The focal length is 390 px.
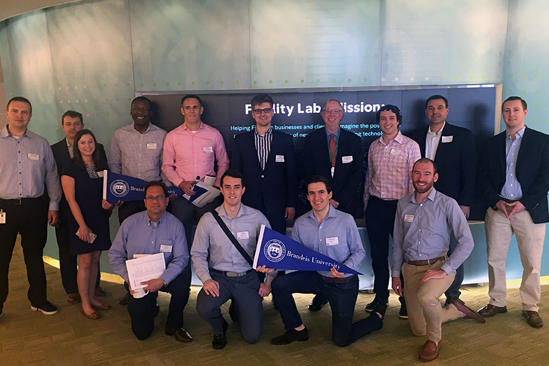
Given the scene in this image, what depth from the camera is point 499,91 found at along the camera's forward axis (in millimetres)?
4152

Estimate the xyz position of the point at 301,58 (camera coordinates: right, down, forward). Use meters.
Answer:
(0.28, -1.30, 4.14)

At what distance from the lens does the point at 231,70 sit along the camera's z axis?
13.8 ft

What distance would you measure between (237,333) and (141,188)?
5.28 feet

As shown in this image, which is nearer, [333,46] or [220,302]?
[220,302]

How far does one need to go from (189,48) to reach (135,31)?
0.63m

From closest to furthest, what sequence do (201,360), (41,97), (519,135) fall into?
(201,360) < (519,135) < (41,97)

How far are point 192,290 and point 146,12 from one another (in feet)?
10.1

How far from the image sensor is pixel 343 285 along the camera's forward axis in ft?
10.1

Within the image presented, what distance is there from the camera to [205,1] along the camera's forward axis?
13.6 ft

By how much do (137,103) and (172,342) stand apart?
92.2 inches

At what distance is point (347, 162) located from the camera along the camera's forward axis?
3.72 m

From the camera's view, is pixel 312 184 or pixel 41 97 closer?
pixel 312 184

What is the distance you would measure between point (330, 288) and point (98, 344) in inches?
76.2

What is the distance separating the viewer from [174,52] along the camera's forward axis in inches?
167

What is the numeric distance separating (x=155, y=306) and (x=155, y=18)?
9.69 ft

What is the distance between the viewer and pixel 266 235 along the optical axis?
300 cm

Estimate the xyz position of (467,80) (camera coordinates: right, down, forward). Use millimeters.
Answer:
(2002, -1064, 4124)

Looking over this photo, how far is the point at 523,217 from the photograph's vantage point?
3517 millimetres

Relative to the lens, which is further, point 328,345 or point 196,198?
point 196,198

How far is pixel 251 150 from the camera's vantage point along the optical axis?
147 inches

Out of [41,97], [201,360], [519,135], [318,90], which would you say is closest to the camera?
[201,360]

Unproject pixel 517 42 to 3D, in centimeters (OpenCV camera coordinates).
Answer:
(250, -145, 409)
